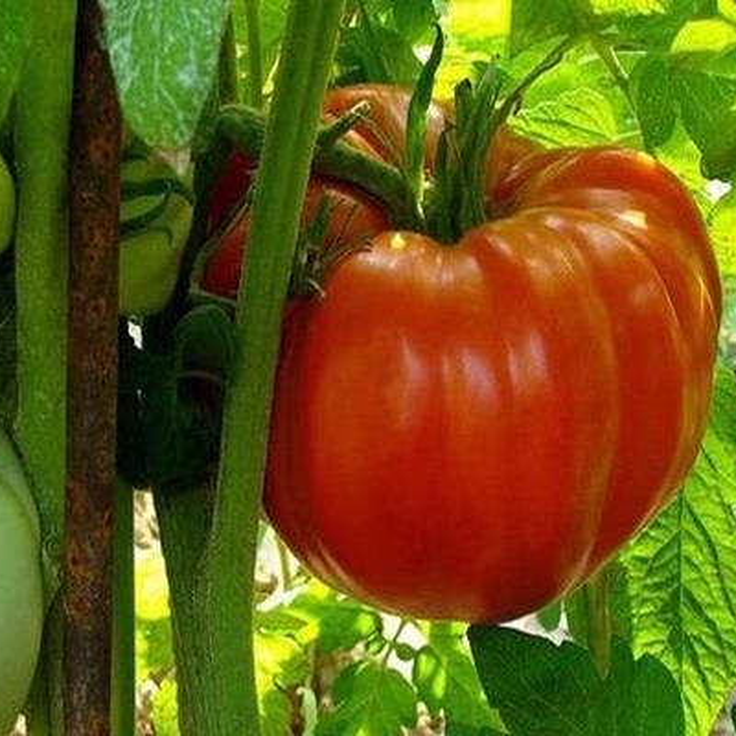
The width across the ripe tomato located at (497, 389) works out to 0.111 metres.
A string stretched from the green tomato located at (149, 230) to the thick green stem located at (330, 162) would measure 0.052 metres.
